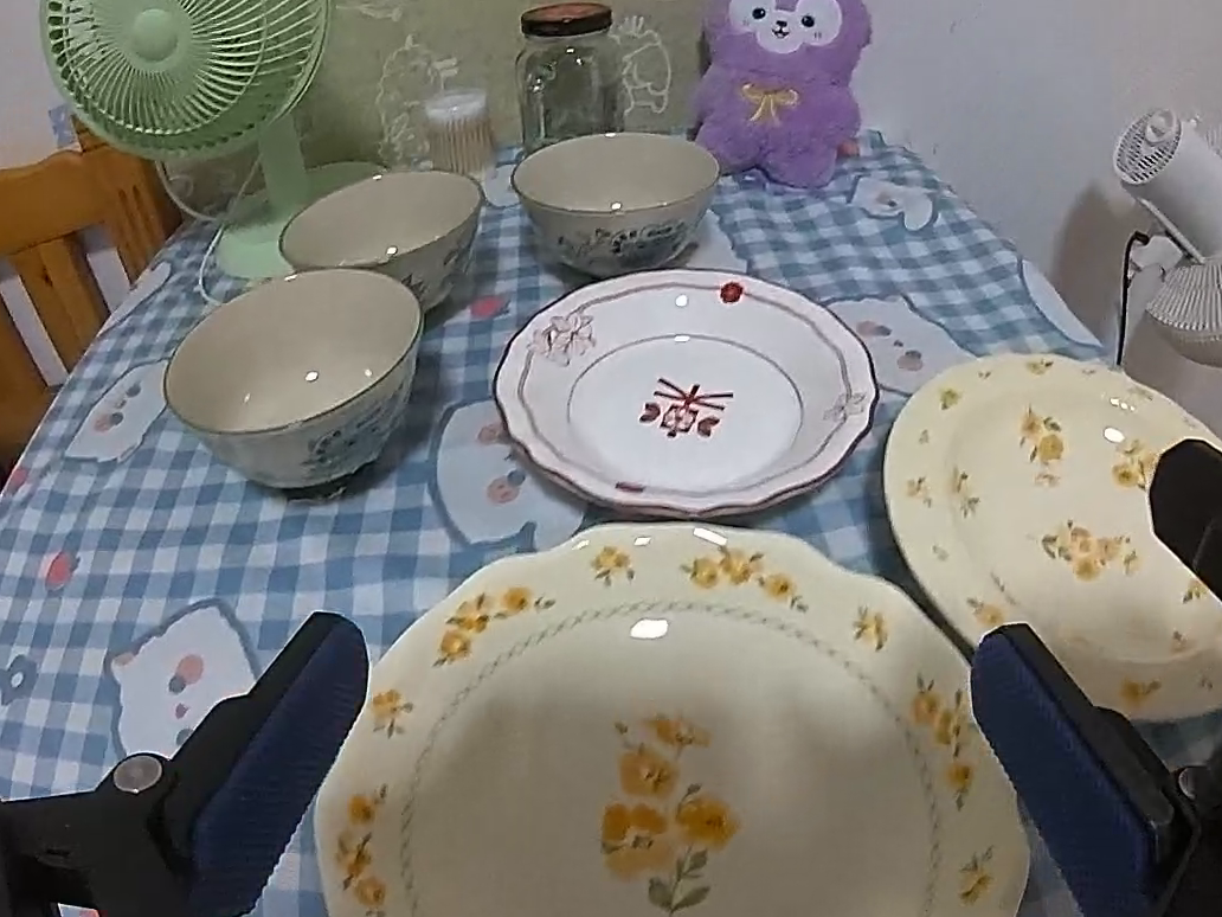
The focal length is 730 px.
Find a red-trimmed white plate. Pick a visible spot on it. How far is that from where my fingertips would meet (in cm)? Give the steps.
Where the fingertips would meet: pixel (664, 601), depth ≈ 13.1 cm
Red-trimmed white plate: pixel (673, 392), depth ≈ 37.0 cm
Ahead = object depth − fingertip depth = 37.0 − 13.1 = 23.9 cm
Right of the fingertips ≈ 0.4 cm
Down from the fingertips ≈ -4.4 cm
Distance = √(ahead² + right² + down²) = √(23.9² + 0.4² + (-4.4)²) = 24.3 cm
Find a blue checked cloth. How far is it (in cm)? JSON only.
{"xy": [127, 590], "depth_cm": 27.6}
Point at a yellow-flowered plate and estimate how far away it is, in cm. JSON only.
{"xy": [667, 815], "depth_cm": 21.1}
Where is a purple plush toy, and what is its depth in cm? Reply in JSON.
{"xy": [785, 29], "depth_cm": 51.3}
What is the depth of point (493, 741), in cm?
22.7
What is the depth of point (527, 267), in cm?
47.6
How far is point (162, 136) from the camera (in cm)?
37.8
